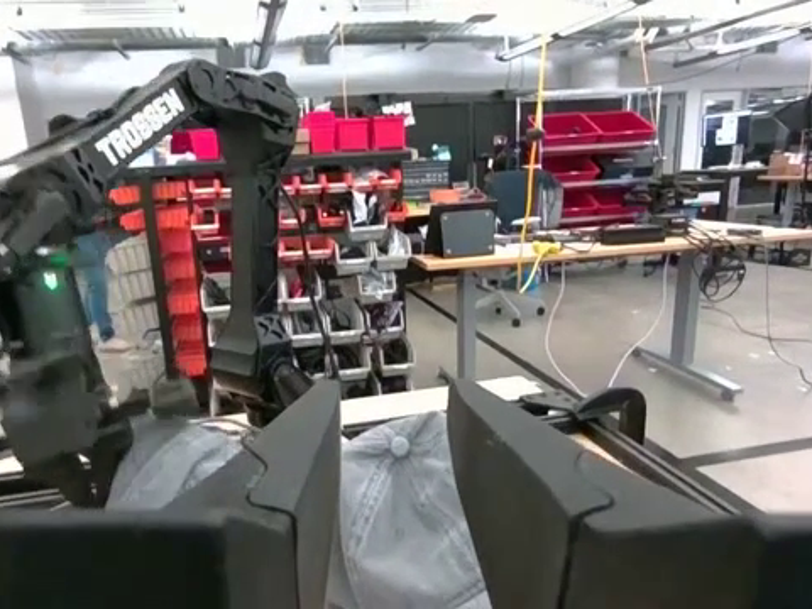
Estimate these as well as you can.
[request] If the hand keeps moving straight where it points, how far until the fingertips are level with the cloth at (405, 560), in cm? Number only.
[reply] 18.7
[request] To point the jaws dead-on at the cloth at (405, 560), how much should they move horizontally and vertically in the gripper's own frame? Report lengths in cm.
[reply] 3.4 right, 23.4 down
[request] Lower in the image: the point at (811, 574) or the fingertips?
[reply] the point at (811, 574)
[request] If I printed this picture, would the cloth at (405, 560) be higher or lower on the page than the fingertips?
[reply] lower
